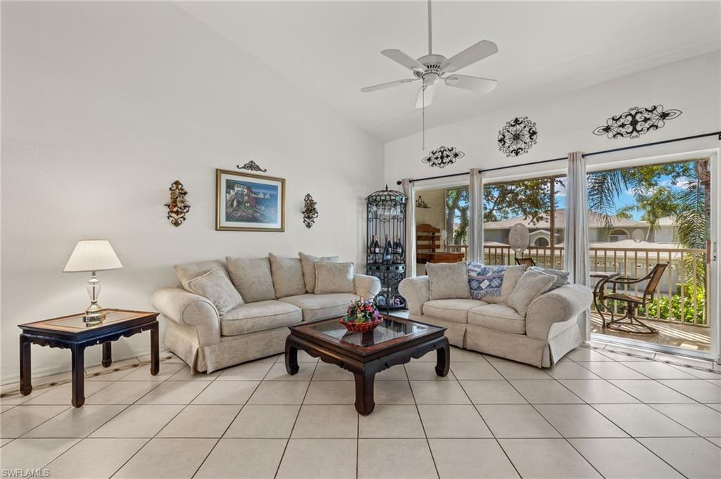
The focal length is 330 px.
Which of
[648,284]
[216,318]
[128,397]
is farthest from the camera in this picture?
[648,284]

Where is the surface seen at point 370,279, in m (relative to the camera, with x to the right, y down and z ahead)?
(0.14, 0.53, 4.38)

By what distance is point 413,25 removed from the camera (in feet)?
10.5

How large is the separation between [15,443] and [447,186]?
5.19 m

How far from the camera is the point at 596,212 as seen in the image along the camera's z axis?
4098 millimetres

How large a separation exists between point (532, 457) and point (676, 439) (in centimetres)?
95

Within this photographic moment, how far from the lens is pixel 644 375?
2887 millimetres

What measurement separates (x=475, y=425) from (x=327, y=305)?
208 centimetres

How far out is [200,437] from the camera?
78.4 inches

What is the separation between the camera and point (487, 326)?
132 inches

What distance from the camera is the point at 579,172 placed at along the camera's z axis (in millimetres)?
3820

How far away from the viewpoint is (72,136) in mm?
3002

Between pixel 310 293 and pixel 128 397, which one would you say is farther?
pixel 310 293

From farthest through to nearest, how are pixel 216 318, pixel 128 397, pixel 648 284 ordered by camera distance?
1. pixel 648 284
2. pixel 216 318
3. pixel 128 397

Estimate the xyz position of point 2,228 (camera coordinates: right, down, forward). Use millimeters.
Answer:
(-2931, -92, 2697)

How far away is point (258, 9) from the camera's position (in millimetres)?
3412

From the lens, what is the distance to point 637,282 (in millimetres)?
4082

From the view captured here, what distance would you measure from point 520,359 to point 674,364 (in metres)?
1.46

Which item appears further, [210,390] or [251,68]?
[251,68]

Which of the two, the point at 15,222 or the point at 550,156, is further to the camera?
the point at 550,156

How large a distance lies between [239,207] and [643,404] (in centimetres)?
433

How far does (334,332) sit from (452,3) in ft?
9.93

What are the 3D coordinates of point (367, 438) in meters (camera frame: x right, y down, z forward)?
(0.04, 1.20, 1.98)
